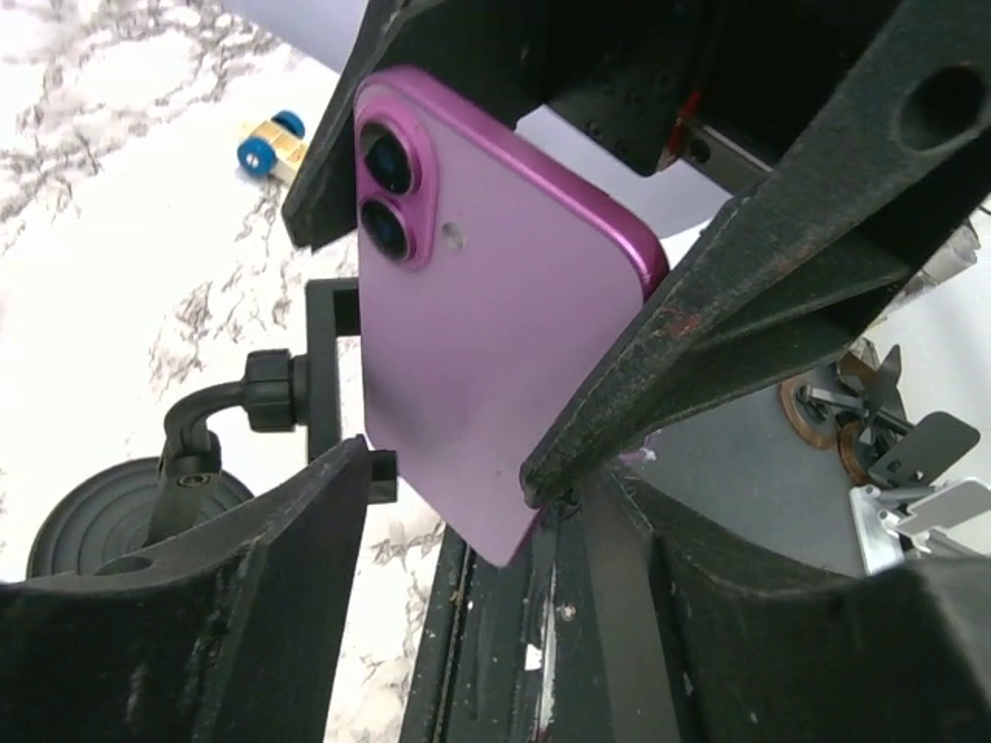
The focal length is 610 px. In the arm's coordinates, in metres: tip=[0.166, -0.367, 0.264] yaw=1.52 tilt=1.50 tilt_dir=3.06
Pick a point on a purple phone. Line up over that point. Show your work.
Purple phone: at (504, 271)
Where the gripper would land: (473, 455)
Gap right in the picture: about -0.019 m (measured in the arm's xy plane; from this camera angle, the point appears right of the landing spot)
Gap up in the picture: about 0.008 m
Picture right, in the arm's axes = (cos(yaw), sin(yaw)) = (cos(1.52), sin(1.52)) = (0.051, 0.999)
Picture up, in the arm's axes = (-sin(yaw), cos(yaw)) = (-0.999, 0.051)
Move = gap right * picture right + gap up * picture up = -0.019 * (0.051, 0.999) + 0.008 * (-0.999, 0.051) = (-0.009, -0.019) m
New position = tip + move = (0.166, -0.367) + (-0.009, -0.019) = (0.157, -0.386) m
Length of the move = sqrt((-0.009)^2 + (-0.019)^2) = 0.021 m
Lined up already (within 0.02 m)? 0.021 >= 0.02, so no
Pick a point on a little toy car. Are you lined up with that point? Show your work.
Little toy car: at (273, 147)
Where the gripper would land: (473, 455)
Gap right in the picture: about -0.081 m
Gap up in the picture: about 0.346 m
Picture right, in the arm's axes = (cos(yaw), sin(yaw)) = (cos(1.52), sin(1.52)) = (0.051, 0.999)
Picture up, in the arm's axes = (-sin(yaw), cos(yaw)) = (-0.999, 0.051)
Move = gap right * picture right + gap up * picture up = -0.081 * (0.051, 0.999) + 0.346 * (-0.999, 0.051) = (-0.350, -0.063) m
New position = tip + move = (0.166, -0.367) + (-0.350, -0.063) = (-0.184, -0.430) m
Length of the move = sqrt((-0.350)^2 + (-0.063)^2) = 0.356 m
Lined up (within 0.02 m)? 0.356 >= 0.02, so no
